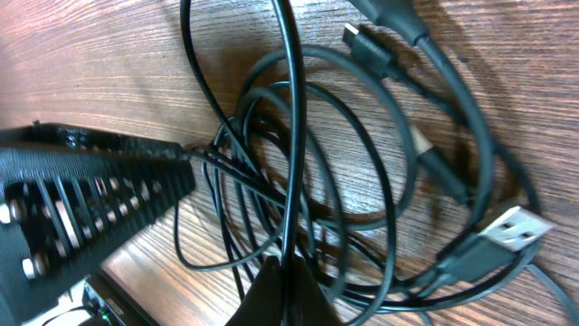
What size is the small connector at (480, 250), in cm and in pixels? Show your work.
Physical size ≈ 3.5 cm
Endpoints: (444, 275), (535, 214)
Apparent size = sqrt((535 - 444)^2 + (275 - 214)^2) = 110 px
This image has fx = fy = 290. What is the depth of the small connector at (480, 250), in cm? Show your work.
Depth = focal length * physical size / apparent size = 290 * 3.5 / 110 = 9.2 cm
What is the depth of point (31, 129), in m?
0.157
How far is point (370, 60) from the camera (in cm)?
10.2
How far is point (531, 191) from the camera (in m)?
0.087
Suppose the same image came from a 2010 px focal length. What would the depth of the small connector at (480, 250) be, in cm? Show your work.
Depth = focal length * physical size / apparent size = 2010 * 3.5 / 110 = 64.0 cm
